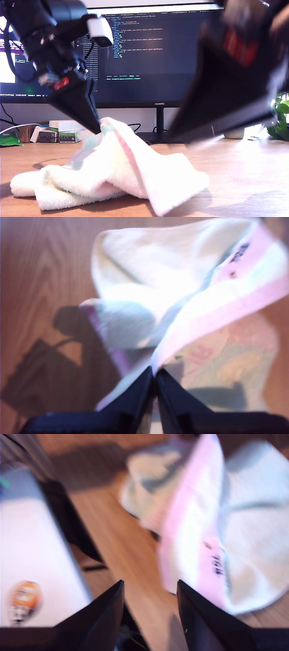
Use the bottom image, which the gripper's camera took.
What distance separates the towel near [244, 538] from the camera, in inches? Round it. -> 8 inches
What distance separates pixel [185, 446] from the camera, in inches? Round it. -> 12 inches
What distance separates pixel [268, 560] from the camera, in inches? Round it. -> 8 inches
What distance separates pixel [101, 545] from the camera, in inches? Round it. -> 10 inches
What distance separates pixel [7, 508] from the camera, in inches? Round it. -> 13 inches
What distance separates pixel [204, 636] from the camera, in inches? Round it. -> 3 inches
